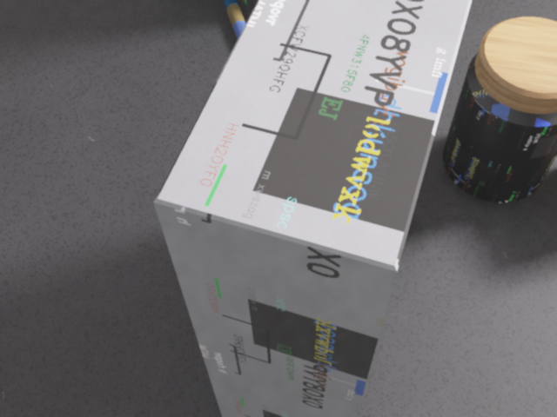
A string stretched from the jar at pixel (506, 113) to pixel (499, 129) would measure 10 mm.
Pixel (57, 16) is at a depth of 504 mm.
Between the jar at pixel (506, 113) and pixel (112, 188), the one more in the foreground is the jar at pixel (506, 113).
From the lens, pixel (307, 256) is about 155 mm away.
